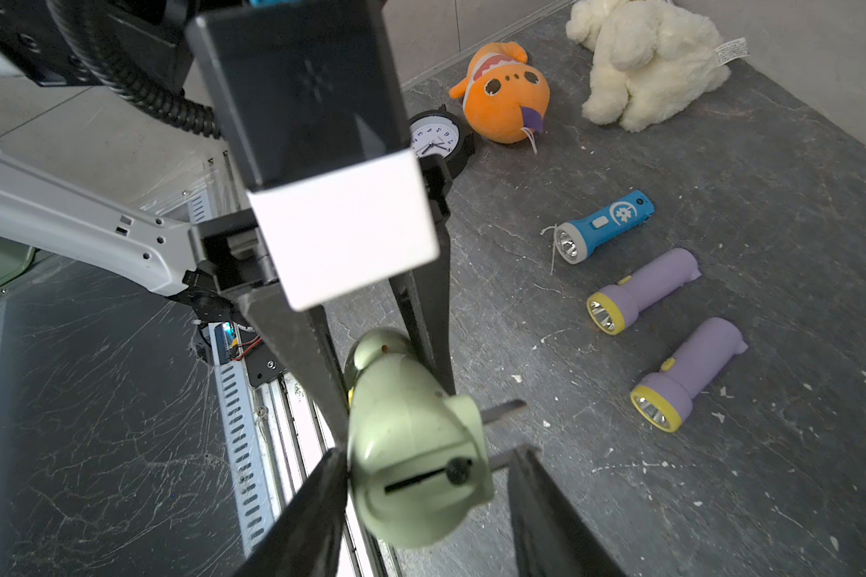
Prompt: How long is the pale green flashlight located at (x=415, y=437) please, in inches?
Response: approximately 3.2 in

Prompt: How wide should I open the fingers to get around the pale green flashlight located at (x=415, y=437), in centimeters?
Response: approximately 3.9 cm

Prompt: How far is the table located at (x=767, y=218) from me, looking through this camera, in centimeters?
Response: approximately 42.4 cm

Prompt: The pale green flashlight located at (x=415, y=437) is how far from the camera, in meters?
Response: approximately 0.096 m

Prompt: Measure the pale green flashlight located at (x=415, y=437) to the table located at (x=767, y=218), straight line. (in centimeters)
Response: approximately 53.0 cm

